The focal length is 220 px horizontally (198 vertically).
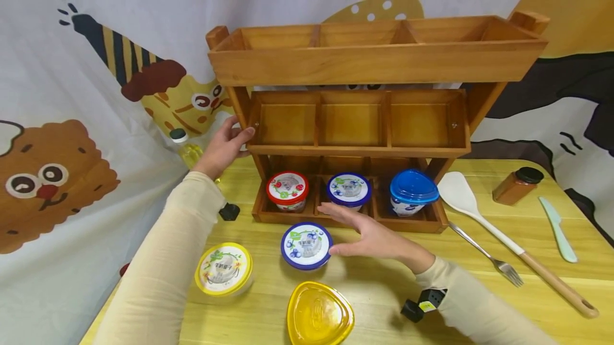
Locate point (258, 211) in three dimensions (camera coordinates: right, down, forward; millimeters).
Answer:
(-107, 97, 514)

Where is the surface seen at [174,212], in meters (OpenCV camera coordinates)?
(-0.176, 0.059, 0.302)

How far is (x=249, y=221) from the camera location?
21.79 inches

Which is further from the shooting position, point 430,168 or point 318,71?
point 430,168

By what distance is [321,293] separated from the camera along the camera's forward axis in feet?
1.075

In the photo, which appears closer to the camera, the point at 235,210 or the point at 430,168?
the point at 235,210

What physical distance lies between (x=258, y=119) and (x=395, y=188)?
328 millimetres

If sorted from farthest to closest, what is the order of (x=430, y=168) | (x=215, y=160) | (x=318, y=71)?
(x=430, y=168) > (x=215, y=160) > (x=318, y=71)

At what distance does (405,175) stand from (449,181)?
0.171 meters

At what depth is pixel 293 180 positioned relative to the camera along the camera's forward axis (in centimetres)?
52.0

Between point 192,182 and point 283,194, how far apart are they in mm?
204

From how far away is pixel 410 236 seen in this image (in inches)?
19.83

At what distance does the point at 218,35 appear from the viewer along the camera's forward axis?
1.019 feet

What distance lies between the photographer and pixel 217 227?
548 millimetres

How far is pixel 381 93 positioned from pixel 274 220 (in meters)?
0.375

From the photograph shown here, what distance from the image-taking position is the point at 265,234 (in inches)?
20.83

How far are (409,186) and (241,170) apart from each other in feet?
1.546

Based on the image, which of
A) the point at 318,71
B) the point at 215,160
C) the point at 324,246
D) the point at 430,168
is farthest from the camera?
the point at 430,168

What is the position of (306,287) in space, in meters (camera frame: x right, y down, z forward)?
(0.002, 0.191, 0.339)

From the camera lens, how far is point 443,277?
0.313 m

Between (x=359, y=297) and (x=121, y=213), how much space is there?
518mm

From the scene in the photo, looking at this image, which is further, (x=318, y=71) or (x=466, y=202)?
(x=466, y=202)

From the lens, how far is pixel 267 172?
0.581m
